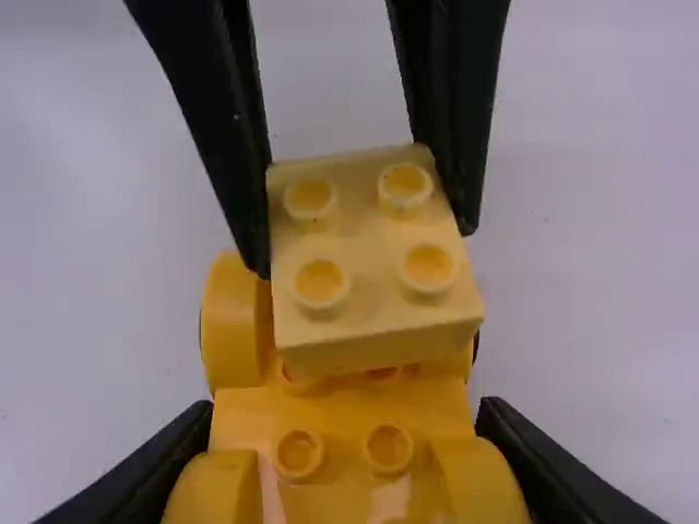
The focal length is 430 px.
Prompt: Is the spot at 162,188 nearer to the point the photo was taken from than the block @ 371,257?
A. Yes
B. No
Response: B. No

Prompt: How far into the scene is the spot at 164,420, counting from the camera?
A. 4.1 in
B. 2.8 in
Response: A. 4.1 in

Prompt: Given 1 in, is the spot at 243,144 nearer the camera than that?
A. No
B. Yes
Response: A. No

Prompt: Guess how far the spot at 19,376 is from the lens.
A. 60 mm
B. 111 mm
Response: B. 111 mm

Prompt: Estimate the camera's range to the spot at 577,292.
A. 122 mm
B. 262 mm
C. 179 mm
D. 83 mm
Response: A. 122 mm

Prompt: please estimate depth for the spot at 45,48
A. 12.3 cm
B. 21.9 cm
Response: B. 21.9 cm

